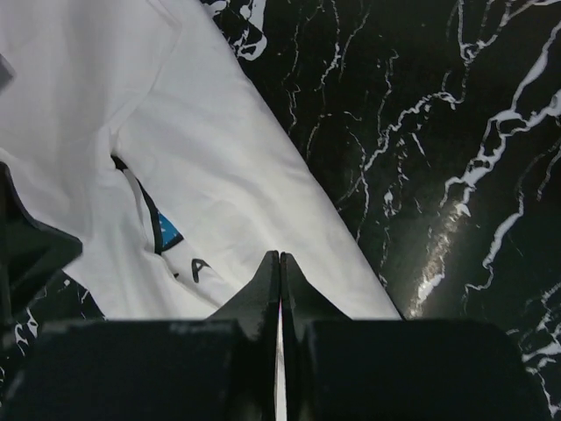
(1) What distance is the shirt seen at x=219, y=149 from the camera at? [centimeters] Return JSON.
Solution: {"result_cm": 26.3}
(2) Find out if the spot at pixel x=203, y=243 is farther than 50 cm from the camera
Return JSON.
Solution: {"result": false}
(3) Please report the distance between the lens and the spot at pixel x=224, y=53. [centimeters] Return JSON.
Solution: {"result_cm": 24.4}
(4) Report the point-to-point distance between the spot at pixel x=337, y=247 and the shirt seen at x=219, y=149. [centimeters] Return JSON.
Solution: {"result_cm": 12.1}
